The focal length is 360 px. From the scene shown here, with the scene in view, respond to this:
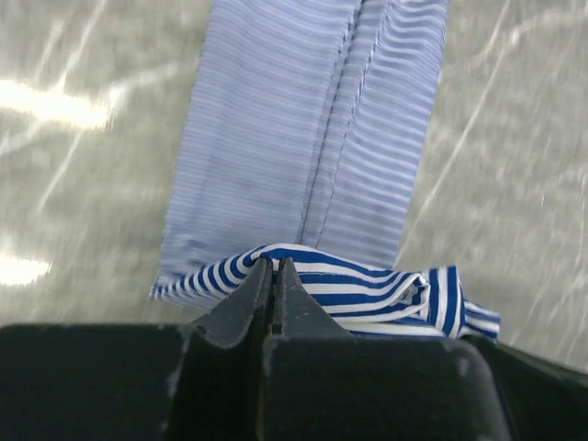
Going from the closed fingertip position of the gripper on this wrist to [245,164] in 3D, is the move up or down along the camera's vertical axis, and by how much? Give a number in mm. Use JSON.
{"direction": "up", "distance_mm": 58}

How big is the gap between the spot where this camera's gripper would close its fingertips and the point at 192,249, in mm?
112

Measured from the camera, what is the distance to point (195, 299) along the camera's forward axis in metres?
0.226

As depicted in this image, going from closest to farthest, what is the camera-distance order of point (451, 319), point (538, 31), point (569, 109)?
point (451, 319)
point (538, 31)
point (569, 109)

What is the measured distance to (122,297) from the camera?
22.8 centimetres

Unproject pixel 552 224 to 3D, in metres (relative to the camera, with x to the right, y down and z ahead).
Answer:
(0.316, 0.002, 0.432)

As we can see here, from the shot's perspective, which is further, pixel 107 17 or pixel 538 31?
pixel 538 31

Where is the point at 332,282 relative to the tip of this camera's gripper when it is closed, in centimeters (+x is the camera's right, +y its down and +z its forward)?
(2.8, 1.6, 5.5)

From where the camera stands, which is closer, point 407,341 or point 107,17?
point 407,341

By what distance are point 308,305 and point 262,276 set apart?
29 millimetres

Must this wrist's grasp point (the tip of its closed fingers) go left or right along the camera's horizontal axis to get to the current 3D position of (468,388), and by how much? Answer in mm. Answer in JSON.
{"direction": "right", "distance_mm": 21}

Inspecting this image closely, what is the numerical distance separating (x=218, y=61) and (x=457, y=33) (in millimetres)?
232

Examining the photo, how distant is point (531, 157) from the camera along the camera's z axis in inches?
15.68

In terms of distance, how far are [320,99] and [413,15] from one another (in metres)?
0.120

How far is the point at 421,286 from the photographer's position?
0.228 meters

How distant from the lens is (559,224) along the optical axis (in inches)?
17.23

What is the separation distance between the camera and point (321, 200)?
0.281 m

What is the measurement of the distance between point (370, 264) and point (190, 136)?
178 mm

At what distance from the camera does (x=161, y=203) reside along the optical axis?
23.2 centimetres

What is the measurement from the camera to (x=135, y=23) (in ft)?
0.701

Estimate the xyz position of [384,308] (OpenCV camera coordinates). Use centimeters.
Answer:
(5.6, 5.2, 21.8)

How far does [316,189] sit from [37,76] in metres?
0.188

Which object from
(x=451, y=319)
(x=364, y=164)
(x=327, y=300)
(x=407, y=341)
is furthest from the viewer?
(x=364, y=164)

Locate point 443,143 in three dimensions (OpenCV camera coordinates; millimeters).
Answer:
(142, -74, 336)

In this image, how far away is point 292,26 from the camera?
25.7 centimetres

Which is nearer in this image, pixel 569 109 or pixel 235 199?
pixel 235 199

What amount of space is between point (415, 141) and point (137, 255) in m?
0.246
